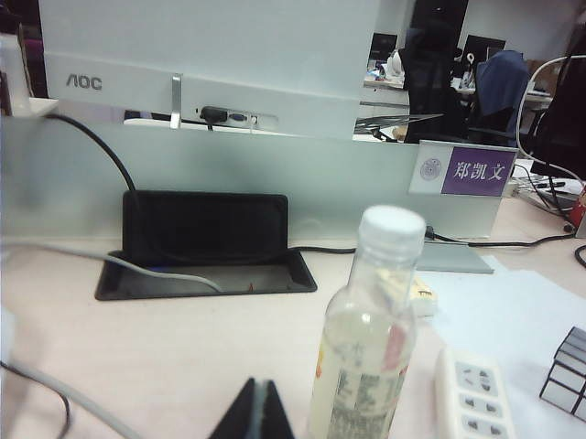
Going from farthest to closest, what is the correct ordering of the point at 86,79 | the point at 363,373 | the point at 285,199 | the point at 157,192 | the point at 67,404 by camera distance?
the point at 86,79 > the point at 285,199 > the point at 157,192 > the point at 67,404 > the point at 363,373

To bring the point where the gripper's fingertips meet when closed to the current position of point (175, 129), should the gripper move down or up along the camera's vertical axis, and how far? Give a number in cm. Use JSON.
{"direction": "up", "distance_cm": 15.9}

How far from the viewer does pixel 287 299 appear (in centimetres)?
51.7

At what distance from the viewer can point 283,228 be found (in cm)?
61.9

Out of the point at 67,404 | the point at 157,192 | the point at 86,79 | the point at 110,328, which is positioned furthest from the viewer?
the point at 86,79

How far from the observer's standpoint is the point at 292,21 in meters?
0.664

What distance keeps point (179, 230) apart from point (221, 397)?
0.268 metres

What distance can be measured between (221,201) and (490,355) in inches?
15.36

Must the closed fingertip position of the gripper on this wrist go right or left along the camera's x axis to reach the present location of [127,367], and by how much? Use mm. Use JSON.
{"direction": "left", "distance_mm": 152}

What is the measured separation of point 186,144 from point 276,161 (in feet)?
0.422

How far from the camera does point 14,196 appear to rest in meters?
0.544

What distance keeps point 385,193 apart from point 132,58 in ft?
1.553

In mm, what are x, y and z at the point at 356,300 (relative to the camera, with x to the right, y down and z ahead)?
(36, 52, 269)

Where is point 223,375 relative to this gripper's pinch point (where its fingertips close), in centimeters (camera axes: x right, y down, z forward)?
(-6.3, 10.8, 29.8)

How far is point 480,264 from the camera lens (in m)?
0.656

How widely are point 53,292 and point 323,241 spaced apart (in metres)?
0.380

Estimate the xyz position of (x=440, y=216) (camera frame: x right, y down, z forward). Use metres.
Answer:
(0.242, -0.008, 0.721)

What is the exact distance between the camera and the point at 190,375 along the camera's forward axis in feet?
1.274

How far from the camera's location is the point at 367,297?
0.869ft

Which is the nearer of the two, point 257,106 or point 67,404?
point 67,404

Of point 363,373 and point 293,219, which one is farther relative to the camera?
point 293,219

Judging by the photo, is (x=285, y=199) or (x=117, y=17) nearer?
(x=285, y=199)

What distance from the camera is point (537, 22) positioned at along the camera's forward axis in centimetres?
440.1

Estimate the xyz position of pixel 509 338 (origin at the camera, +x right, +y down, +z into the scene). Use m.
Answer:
(0.247, 0.140, 0.496)

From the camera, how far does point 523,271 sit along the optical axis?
663mm

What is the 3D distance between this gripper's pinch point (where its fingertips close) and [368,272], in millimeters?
173

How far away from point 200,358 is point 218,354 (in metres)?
0.018
